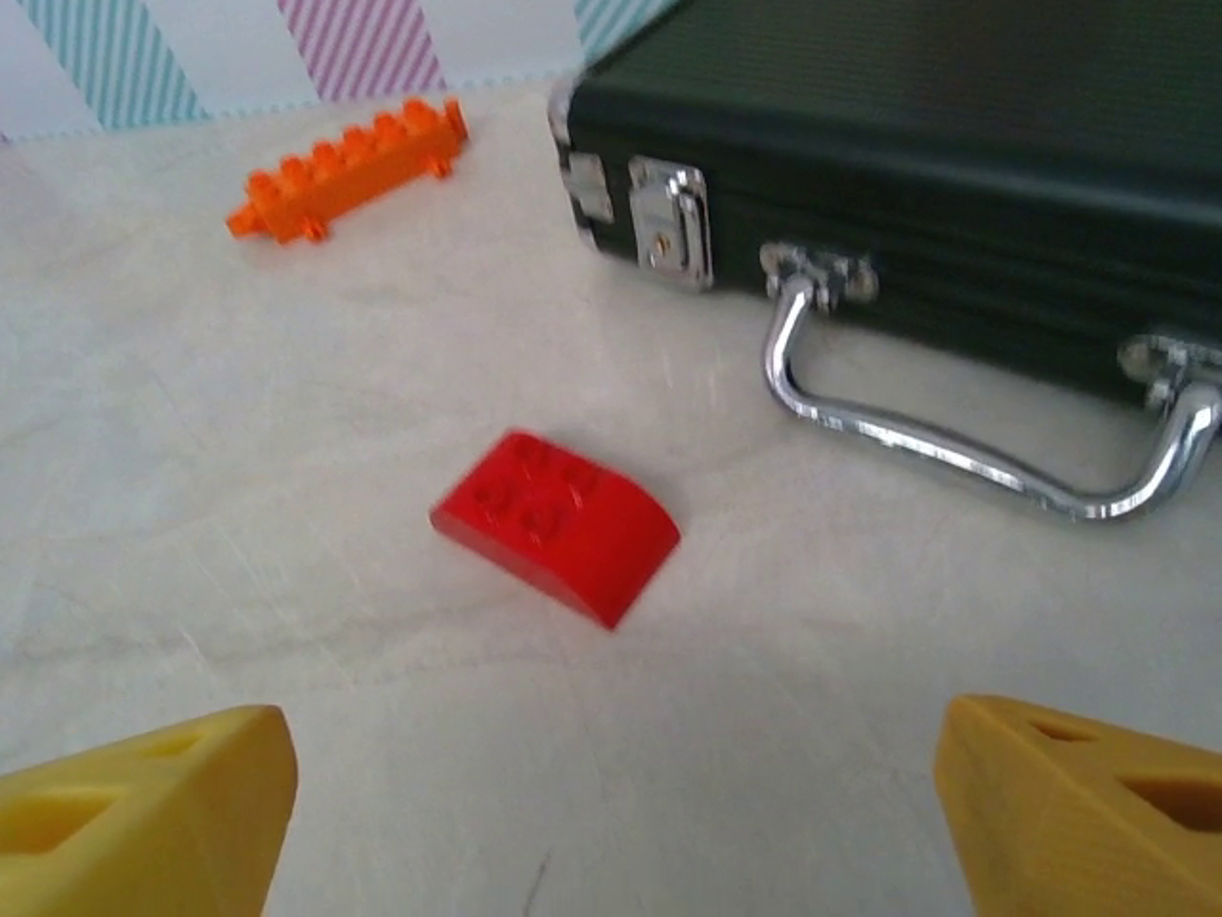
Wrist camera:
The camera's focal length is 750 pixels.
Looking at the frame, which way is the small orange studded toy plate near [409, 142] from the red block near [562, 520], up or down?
up
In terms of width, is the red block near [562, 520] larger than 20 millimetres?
yes
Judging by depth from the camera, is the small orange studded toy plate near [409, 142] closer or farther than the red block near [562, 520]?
farther
